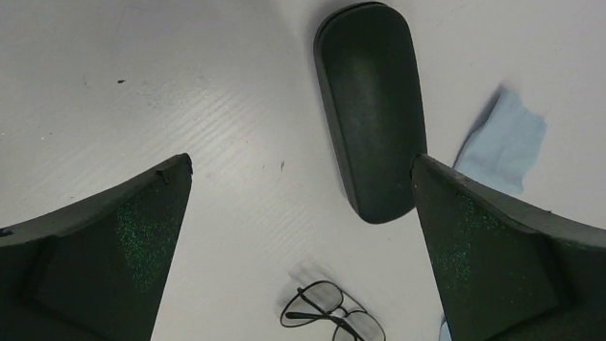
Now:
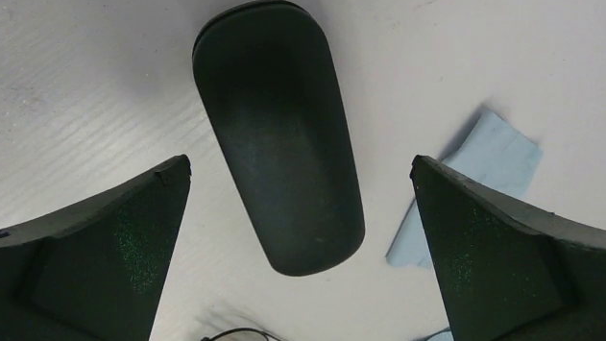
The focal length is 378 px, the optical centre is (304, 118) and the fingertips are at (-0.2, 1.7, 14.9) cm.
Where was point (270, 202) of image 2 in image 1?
[367, 152]
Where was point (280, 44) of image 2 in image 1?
[381, 32]
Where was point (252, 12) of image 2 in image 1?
[361, 9]
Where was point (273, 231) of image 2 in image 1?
[364, 178]
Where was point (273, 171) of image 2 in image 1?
[371, 126]
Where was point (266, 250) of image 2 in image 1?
[355, 200]
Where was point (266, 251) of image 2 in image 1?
[354, 202]
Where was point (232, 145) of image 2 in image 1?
[345, 107]
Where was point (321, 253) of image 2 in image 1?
[399, 198]
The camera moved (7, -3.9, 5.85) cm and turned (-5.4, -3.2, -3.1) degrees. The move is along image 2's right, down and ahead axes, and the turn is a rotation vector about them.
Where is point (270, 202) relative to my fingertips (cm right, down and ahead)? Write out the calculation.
In image 1: (367, 152)
Lens distortion: small
Corrected for the turn = (367, 152) rotated by (5.4, 3.2, 3.1) degrees = (388, 120)
Disparity in x = 388 − 270 = 118 px
Pixels from centre = 388 − 304 = 84 px
Depth = (focal length × move right − pixels from centre × move ahead) / disparity = (378 × 7 − 84 × 5.85) / 118 = (2646 − 491.4) / 118 = 2154.6 / 118 = 18.3 cm
Right of the camera = (x − centre x) × depth / focal length = (270 − 304) × 18.3 / 378 = -1.6 cm
Down from the camera = (y − centre y) × depth / focal length = (202 − 118) × 18.3 / 378 = 4.1 cm
Offset = (right, down, depth) − fingertips = (-1.6, 4.1, 18.3) − (-0.2, 1.7, 14.9) = (-1.4, 2.4, 3.4) cm
Between the fingers? no
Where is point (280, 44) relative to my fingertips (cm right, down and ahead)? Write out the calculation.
In image 1: (381, 32)
Lens distortion: small
Corrected for the turn = (381, 32) rotated by (5.4, 3.2, 3.1) degrees = (411, -3)
Disparity in x = 411 − 280 = 131 px
Pixels from centre = 411 − 304 = 107 px
Depth = (focal length × move right − pixels from centre × move ahead) / disparity = (378 × 7 − 107 × 5.85) / 131 = (2646 − 625.95) / 131 = 2020.05 / 131 = 15.4 cm
Right of the camera = (x − centre x) × depth / focal length = (280 − 304) × 15.4 / 378 = -1.0 cm
Down from the camera = (y − centre y) × depth / focal length = (44 − 118) × 15.4 / 378 = -3.0 cm
Offset = (right, down, depth) − fingertips = (-1.0, -3.0, 15.4) − (-0.2, 1.7, 14.9) = (-0.8, -4.7, 0.5) cm
Between the fingers? no
